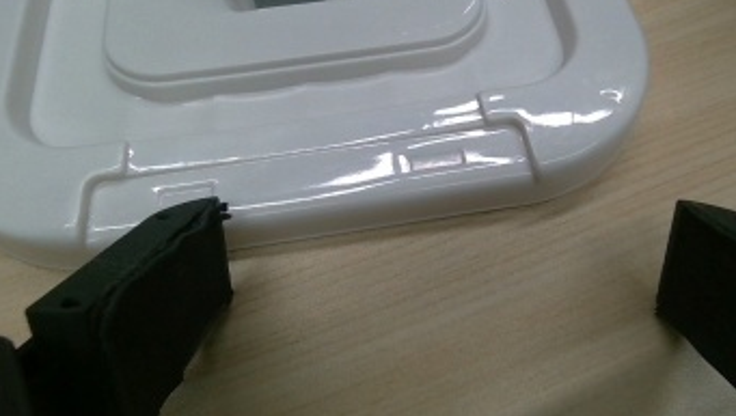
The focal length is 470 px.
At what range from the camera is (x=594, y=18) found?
0.11 meters

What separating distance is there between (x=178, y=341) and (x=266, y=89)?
6.5 cm

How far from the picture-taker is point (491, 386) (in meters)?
0.09

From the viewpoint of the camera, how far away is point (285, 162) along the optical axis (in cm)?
10.4

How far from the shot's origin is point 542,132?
0.10m

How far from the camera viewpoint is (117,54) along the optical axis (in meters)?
0.12

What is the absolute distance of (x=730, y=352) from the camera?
7.0 centimetres

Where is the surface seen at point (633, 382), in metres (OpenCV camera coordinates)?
(0.053, 0.035, 0.090)

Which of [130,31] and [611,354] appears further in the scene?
[130,31]

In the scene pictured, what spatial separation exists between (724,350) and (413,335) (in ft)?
0.18

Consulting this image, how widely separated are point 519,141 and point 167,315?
0.08m

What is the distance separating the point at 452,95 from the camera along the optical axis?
0.356 ft

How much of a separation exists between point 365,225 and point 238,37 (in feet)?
0.19

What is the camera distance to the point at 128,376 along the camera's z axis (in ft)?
0.21

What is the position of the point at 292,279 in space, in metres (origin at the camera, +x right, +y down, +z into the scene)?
(-0.016, 0.016, 0.104)

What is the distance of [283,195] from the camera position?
3.95 inches

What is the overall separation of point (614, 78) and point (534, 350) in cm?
6.6

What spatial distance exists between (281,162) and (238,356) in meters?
0.04

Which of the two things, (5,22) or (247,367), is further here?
(5,22)

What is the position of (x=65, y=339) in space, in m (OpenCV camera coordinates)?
(-0.037, 0.016, 0.060)
